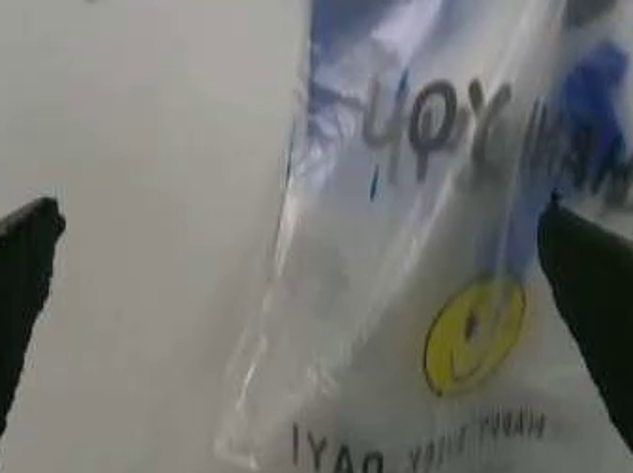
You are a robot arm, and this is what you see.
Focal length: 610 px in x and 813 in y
> Let me know the depth of the bag @ (474, 314).
The depth is 0.325 m.
> Let me know the depth of the spot at (183, 361).
The depth is 0.368 m.
> Let me know the depth of the spot at (316, 445).
The depth is 0.305 m.
> Let me know the depth of the spot at (179, 179).
The depth is 0.333 m.
> Let me know the depth of the spot at (190, 303).
The depth is 0.358 m.
> Let me know the depth of the spot at (318, 126).
The depth is 0.336 m.
